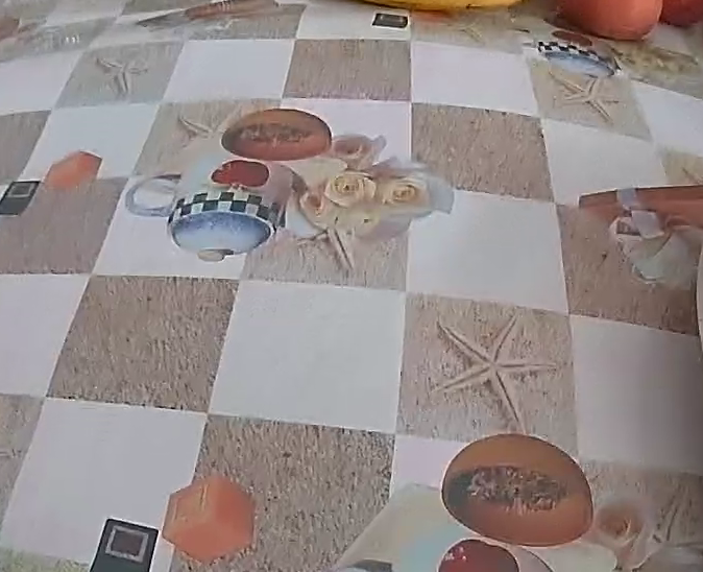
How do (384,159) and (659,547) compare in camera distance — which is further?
(384,159)

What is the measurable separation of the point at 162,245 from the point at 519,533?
18.2 cm

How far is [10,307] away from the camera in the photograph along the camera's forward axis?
249 millimetres

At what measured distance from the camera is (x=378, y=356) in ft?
0.757

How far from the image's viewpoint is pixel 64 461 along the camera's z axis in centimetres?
20.3

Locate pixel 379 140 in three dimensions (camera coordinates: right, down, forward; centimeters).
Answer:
(1.5, -7.1, 30.6)

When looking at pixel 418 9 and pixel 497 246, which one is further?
pixel 418 9

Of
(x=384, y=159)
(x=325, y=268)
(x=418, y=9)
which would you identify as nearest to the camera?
(x=325, y=268)

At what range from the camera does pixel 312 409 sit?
0.713 feet

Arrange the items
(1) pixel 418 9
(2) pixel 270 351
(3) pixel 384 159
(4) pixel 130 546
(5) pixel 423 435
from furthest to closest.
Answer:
(1) pixel 418 9
(3) pixel 384 159
(2) pixel 270 351
(5) pixel 423 435
(4) pixel 130 546

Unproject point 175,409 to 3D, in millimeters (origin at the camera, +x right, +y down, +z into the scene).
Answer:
(-62, 43, 217)

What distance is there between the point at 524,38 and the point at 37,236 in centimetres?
30.0

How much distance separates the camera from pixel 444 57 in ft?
1.142

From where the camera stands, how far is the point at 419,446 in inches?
8.25

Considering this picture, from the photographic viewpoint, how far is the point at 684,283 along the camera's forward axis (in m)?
0.257

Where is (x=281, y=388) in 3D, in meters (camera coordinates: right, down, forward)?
(-0.025, 0.036, 0.223)

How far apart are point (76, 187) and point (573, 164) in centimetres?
23.9

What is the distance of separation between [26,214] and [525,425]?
24.3 cm

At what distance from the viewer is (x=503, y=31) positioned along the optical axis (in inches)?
14.71

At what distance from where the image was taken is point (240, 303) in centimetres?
24.6

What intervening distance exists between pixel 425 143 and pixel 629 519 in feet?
0.620

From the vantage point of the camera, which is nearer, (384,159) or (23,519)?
(23,519)

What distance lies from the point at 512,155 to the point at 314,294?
0.126m
